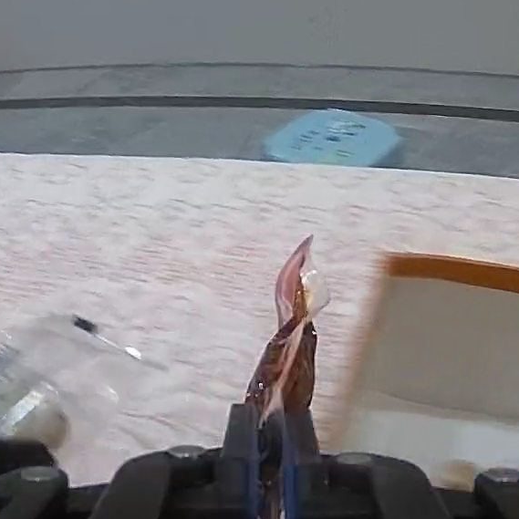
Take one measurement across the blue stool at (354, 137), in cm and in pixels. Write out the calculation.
Real span ≈ 22.7 cm
Edges: (271, 134), (402, 140)
Apparent span = √((402 - 271)² + (140 - 134)²) = 131 px
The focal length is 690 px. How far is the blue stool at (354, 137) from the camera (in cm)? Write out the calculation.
Depth = focal length × real span / apparent span = 690 × 22.7 / 131 = 119.6 cm
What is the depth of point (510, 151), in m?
1.376
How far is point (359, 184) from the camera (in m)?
0.582
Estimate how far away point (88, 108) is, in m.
1.714
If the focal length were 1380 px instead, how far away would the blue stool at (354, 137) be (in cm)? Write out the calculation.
Depth = focal length × real span / apparent span = 1380 × 22.7 / 131 = 239.1 cm
